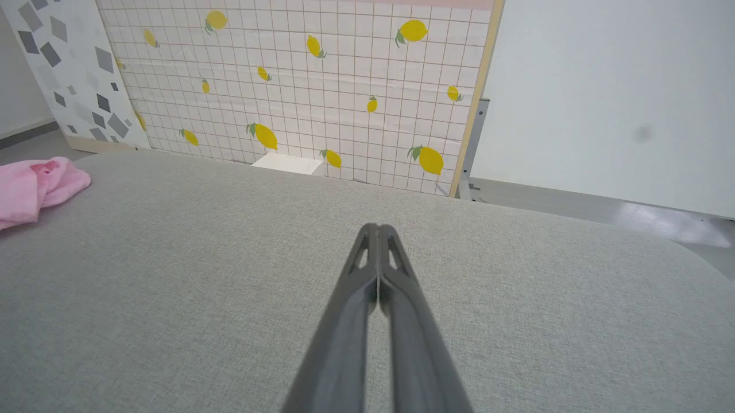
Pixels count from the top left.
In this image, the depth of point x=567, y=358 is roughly 22 cm.
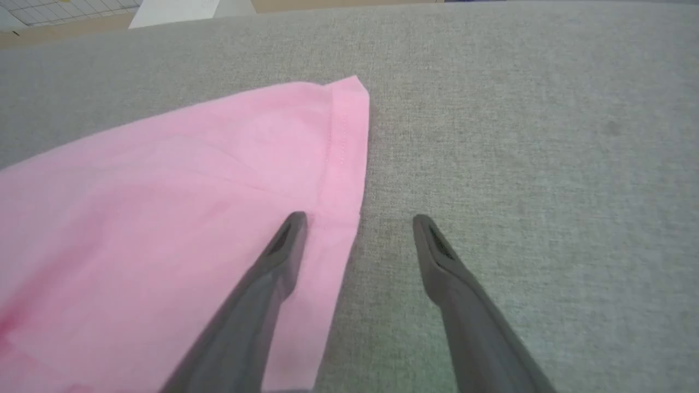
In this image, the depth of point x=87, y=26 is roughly 78 cm.
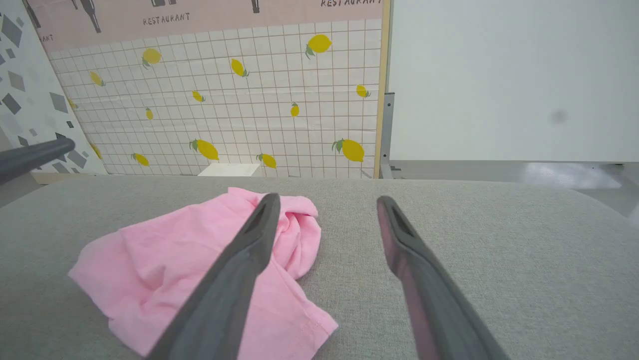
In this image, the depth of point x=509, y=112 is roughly 93 cm.
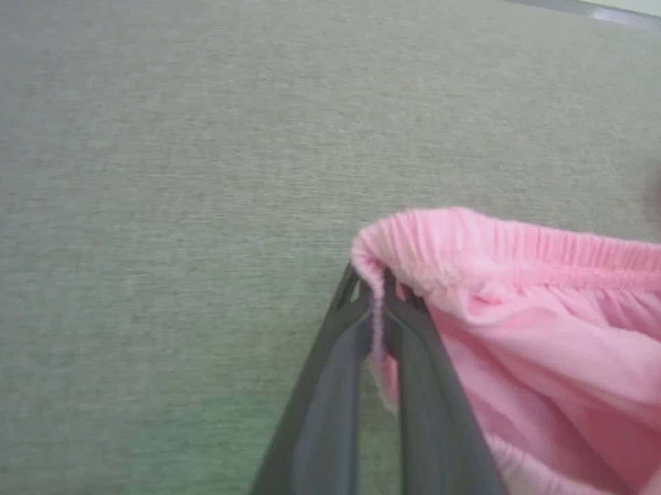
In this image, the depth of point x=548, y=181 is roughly 16 cm.
